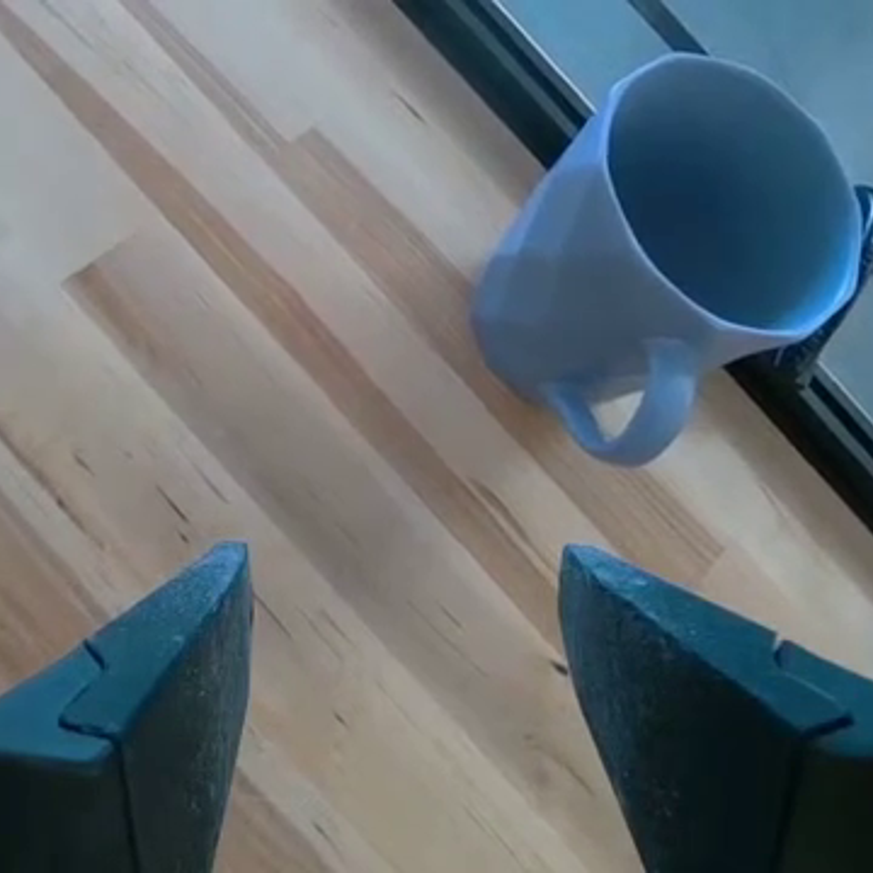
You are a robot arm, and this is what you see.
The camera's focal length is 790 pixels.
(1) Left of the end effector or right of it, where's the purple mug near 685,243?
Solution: Right, that's it.
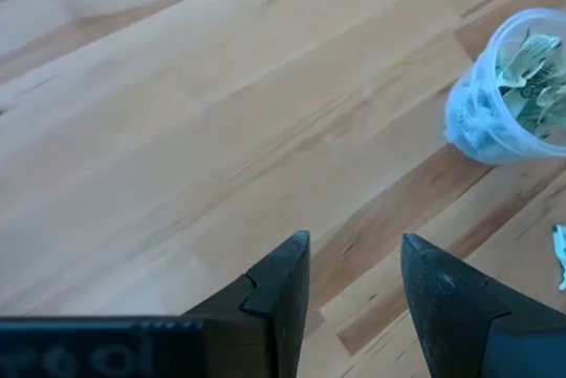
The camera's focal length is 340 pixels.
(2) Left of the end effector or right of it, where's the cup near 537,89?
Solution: Right, that's it.
